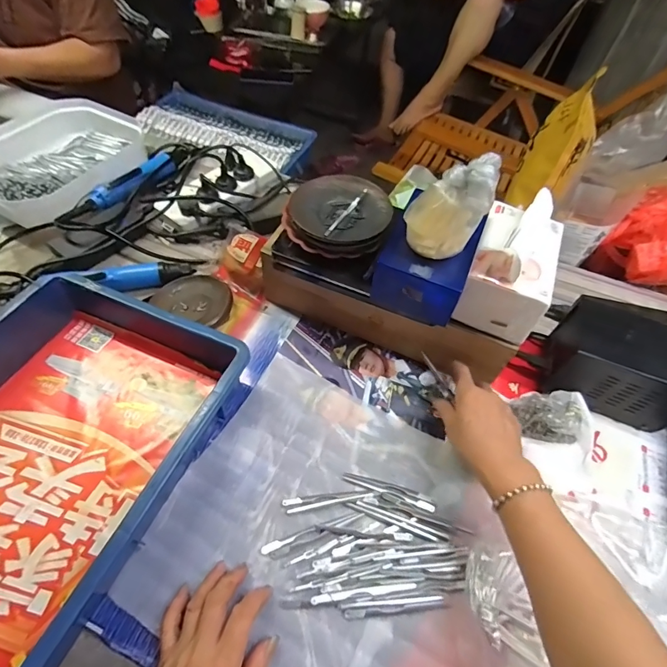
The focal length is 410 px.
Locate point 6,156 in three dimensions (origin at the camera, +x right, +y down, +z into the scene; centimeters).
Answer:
(-58.7, -31.8, 74.2)

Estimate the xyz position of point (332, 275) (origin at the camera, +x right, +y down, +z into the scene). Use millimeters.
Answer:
(-2, -70, 499)

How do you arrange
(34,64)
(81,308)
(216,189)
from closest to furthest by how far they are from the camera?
(81,308)
(216,189)
(34,64)

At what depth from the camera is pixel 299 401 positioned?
526 mm

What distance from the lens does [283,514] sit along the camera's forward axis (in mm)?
445

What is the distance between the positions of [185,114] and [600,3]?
69.77 inches

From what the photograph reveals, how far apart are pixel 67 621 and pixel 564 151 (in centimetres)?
82.9

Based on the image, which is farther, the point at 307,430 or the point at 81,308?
the point at 81,308

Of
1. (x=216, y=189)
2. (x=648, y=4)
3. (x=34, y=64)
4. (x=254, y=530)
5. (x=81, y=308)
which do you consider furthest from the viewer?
(x=648, y=4)

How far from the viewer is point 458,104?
2.116 meters

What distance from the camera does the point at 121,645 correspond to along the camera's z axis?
0.370 metres

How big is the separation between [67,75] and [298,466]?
1.086 meters

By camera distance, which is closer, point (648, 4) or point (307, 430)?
point (307, 430)

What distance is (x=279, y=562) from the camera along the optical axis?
416 mm

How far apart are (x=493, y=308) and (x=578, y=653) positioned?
0.296 metres

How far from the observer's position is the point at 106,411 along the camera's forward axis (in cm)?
49.5

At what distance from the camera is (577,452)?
512mm

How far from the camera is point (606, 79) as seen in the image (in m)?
1.477

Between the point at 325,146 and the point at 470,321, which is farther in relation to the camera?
the point at 325,146

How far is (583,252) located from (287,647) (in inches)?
27.82

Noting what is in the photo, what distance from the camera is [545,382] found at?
1.832 feet

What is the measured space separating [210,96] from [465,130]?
974mm

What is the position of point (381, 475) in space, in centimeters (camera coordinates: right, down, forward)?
(5.5, 16.5, 48.0)
